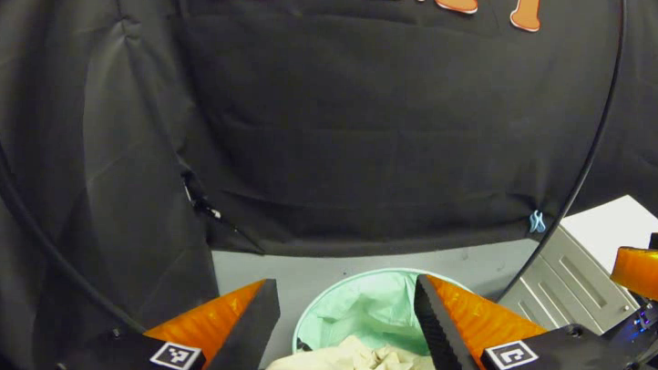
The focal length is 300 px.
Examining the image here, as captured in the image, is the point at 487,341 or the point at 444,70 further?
the point at 444,70

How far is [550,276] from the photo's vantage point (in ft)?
1.538

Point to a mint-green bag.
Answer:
[364, 311]

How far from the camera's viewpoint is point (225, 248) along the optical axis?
42.27 inches

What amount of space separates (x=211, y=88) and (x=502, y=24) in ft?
2.693

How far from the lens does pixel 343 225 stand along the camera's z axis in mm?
998

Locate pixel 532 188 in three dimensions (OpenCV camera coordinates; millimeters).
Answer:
(765, 35, 909)

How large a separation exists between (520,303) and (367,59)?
2.553 ft

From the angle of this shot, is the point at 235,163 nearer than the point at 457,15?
No

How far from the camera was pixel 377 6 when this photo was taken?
54.8 cm

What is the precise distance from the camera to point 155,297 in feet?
1.990

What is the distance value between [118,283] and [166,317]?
0.205 metres

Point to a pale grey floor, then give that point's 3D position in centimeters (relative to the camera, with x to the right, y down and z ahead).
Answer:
(273, 270), at (-20.2, 35.4, 101.0)

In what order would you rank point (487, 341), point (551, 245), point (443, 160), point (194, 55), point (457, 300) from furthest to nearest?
1. point (443, 160)
2. point (194, 55)
3. point (551, 245)
4. point (457, 300)
5. point (487, 341)

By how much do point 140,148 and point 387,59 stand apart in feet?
2.199

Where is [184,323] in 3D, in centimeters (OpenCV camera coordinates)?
(-6.0, 6.7, 9.8)

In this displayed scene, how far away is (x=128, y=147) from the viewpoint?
0.586m

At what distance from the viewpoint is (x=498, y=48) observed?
2.003ft

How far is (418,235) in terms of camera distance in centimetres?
103.1
